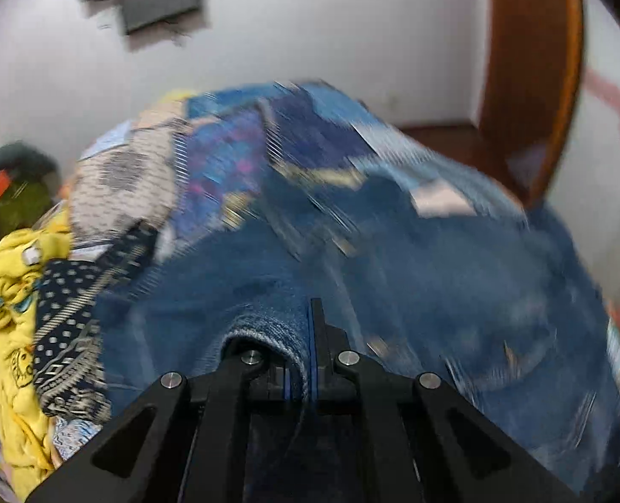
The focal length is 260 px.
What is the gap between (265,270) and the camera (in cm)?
22.1

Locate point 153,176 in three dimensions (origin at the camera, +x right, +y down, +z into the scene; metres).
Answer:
(-0.286, -0.135, 0.401)

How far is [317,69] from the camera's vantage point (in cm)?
114.2

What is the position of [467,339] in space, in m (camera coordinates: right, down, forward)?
(0.135, 0.076, 0.185)

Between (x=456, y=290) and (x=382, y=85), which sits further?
(x=382, y=85)

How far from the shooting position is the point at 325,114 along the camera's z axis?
0.50m

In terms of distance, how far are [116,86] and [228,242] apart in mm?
1292

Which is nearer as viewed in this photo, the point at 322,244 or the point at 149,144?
the point at 322,244

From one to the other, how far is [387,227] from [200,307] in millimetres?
195

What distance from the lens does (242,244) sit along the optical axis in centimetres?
23.5

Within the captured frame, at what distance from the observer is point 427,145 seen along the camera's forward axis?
147.6 cm

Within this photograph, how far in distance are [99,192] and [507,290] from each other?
0.61 m

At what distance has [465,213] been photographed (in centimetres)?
29.2

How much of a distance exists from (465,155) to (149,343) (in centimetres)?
183.5

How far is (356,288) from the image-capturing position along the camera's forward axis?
0.21 m

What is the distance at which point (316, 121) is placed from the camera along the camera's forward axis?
1.553 ft

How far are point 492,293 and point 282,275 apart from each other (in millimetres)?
205

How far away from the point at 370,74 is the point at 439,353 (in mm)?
1550

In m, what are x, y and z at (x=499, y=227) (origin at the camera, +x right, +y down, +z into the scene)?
(0.235, -0.027, 0.262)

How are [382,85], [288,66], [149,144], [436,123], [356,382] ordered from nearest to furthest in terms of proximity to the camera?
[356,382] < [149,144] < [288,66] < [382,85] < [436,123]

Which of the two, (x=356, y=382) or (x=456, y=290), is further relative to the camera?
(x=456, y=290)

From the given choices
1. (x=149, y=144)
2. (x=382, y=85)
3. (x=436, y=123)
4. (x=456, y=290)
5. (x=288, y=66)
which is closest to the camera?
(x=456, y=290)

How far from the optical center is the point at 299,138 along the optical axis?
421 mm
